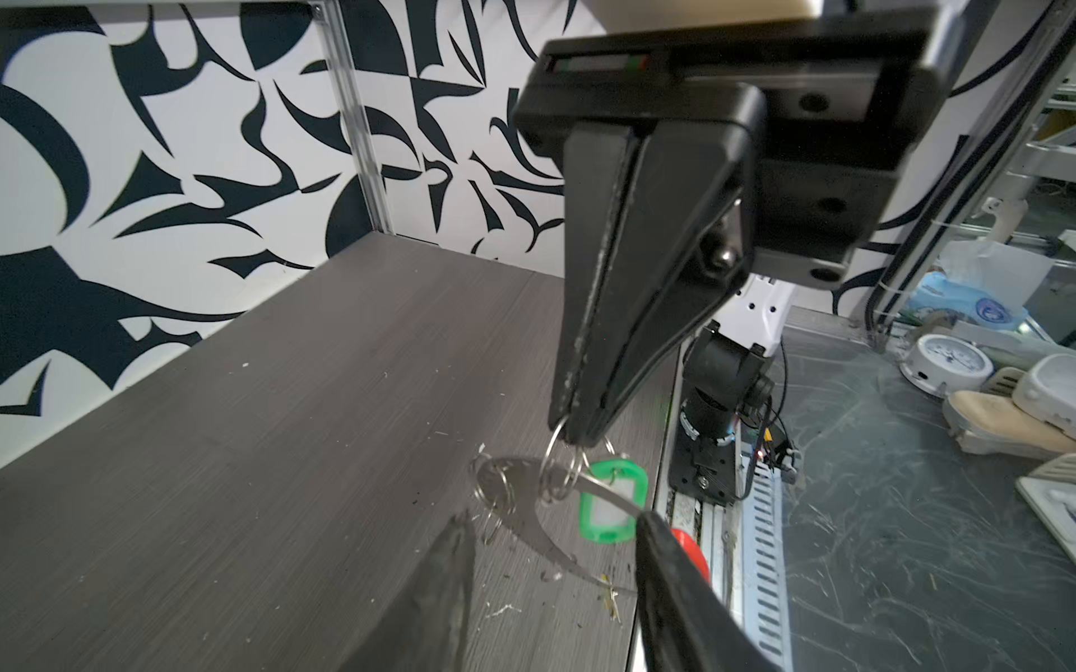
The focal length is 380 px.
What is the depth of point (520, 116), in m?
0.114
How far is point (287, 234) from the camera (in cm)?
72.3
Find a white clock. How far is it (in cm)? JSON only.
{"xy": [943, 365], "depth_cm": 51.9}
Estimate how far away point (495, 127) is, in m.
0.700
